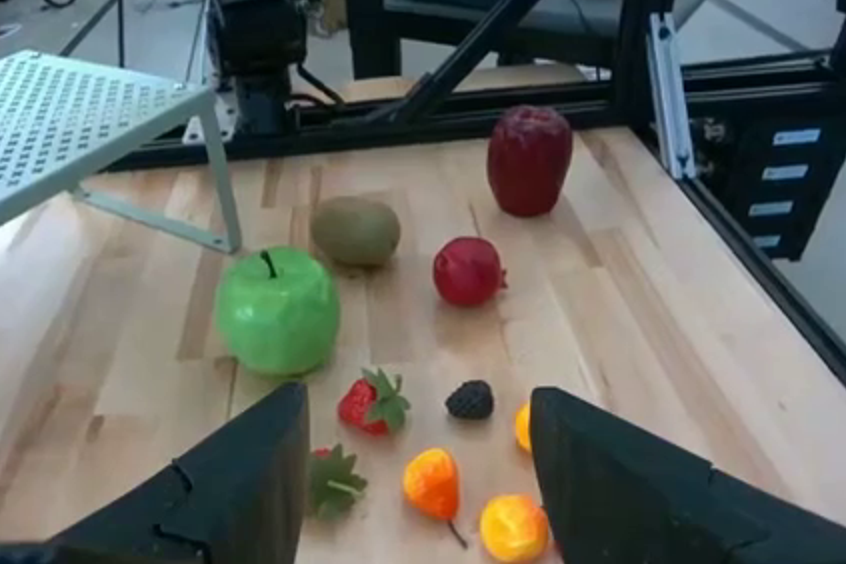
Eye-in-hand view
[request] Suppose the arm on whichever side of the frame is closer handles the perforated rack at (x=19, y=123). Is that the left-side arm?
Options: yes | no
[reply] yes
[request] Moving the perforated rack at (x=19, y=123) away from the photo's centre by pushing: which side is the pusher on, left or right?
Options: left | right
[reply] right
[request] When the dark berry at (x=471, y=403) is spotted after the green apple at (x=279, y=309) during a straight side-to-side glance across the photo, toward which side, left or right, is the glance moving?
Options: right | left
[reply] right
